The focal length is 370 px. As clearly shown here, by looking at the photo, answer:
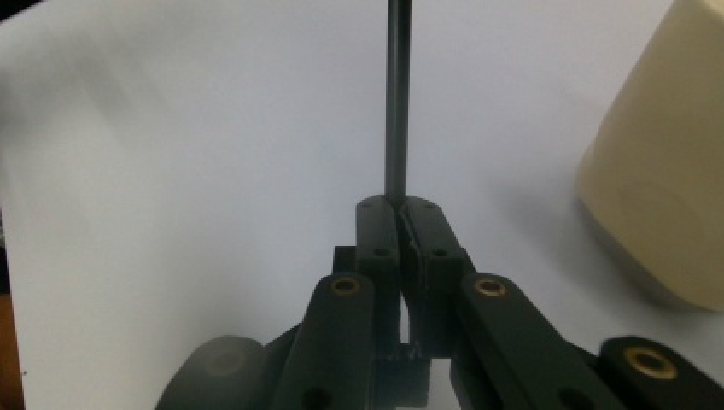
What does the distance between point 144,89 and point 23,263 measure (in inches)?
5.89

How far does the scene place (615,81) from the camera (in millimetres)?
210

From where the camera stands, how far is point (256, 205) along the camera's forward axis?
22.3 cm

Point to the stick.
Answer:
[397,103]

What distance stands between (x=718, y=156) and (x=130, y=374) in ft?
0.852

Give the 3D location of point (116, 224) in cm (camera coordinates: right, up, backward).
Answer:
(-15.9, -1.3, -24.0)

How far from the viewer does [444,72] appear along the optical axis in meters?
0.239

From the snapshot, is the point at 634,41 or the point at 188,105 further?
the point at 188,105

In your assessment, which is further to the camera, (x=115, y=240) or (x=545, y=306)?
(x=115, y=240)

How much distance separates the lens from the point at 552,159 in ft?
0.645

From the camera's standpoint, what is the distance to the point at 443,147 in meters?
0.214

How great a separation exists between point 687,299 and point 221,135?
0.267 metres

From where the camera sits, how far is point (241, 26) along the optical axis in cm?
30.6

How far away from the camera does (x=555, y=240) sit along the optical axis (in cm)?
17.8

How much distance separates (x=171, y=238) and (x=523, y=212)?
0.202m

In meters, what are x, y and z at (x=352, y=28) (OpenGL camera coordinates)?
(-0.006, 0.131, -0.276)

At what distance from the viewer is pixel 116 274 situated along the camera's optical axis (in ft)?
0.731

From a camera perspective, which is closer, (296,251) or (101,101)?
(296,251)
